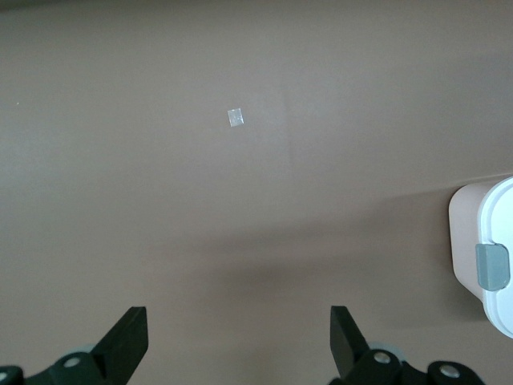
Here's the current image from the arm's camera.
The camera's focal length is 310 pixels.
How much left-right adjustment before the fingers are lined up with the grey clip located at (494, 277)? (in inches) 12.8 inches to the right
In the gripper's frame of reference, is the small pale scrap located at (234, 114) up or down from the jaws' axis, and how much? (in inches) 6.8 inches up
Let me know the depth of the small pale scrap located at (234, 114). (in inches) about 21.8 inches
Along the approach direction, how far must the gripper still advance to reach the grey clip located at (494, 277)? (in inches) about 9.6 inches
how far left-right is the small pale scrap located at (234, 114) relative to the hand
(in inches) 1.3 inches to the left
